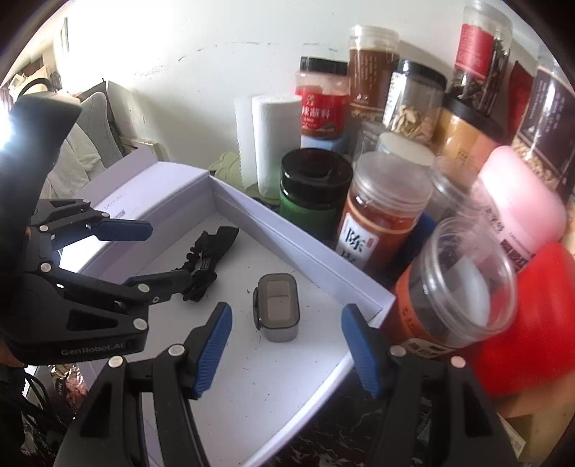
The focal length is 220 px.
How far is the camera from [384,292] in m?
0.148

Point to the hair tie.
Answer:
(208, 252)

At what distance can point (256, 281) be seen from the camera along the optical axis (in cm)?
21.2

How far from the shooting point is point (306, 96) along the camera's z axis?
0.218m

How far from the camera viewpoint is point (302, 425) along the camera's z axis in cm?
9.5

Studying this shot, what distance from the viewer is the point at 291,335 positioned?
0.538 ft

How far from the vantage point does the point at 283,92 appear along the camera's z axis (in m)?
0.290

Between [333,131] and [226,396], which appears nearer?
[226,396]

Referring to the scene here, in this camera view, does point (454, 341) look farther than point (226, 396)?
No

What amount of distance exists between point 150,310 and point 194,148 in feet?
1.557

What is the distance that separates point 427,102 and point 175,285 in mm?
271

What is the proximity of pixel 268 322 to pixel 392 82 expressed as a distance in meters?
0.249

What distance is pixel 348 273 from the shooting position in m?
0.167

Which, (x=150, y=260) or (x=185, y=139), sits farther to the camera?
(x=185, y=139)

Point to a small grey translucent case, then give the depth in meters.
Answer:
[279, 313], 0.151 meters

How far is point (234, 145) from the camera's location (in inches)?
16.93

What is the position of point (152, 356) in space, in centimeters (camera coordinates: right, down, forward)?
(-12.5, 10.2, 16.2)

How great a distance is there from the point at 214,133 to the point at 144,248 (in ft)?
1.145

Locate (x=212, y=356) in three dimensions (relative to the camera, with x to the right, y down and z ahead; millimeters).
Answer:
(-30, 45, 80)
